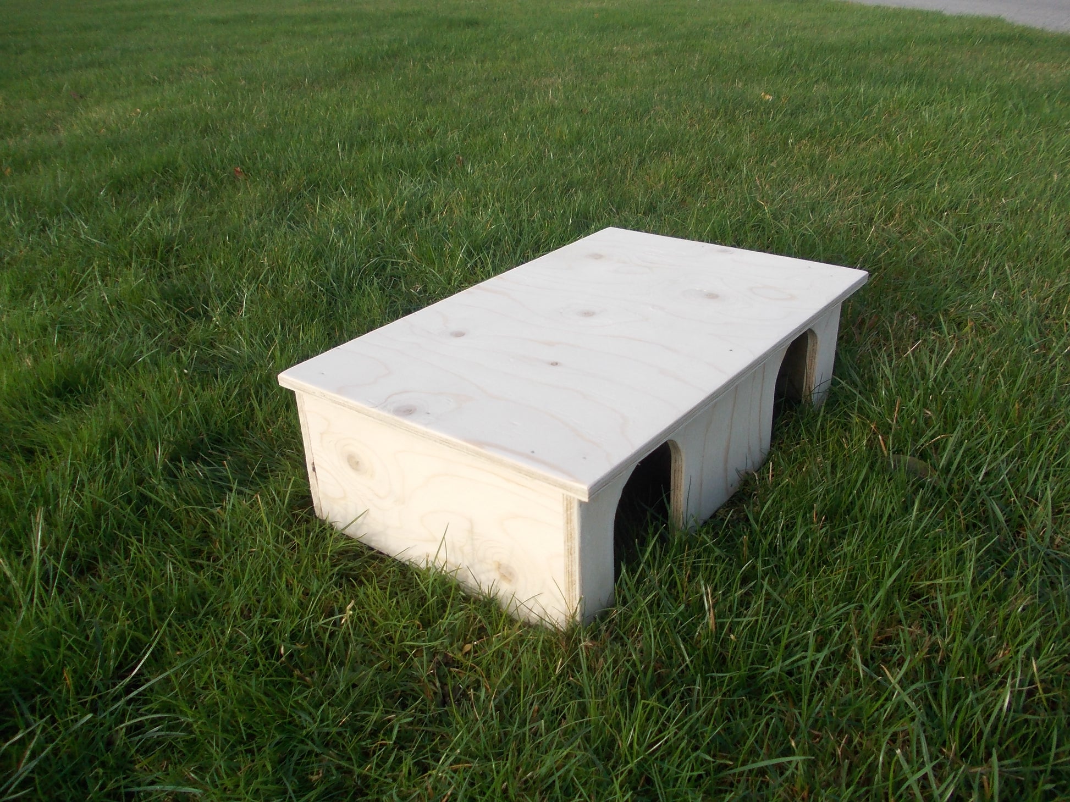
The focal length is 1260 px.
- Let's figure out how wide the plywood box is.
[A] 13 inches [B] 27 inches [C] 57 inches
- A
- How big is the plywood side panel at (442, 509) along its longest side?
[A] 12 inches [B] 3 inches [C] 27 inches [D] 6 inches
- A
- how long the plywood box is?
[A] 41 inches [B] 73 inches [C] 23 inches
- C
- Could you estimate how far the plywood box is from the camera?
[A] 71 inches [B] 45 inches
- B
